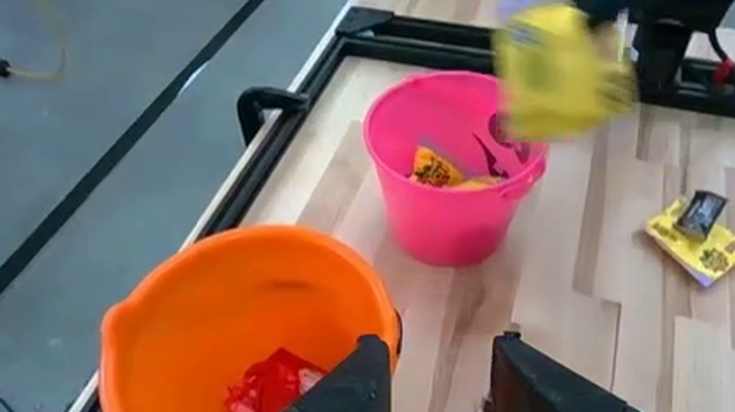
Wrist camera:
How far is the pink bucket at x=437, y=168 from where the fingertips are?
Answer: 40.0 centimetres
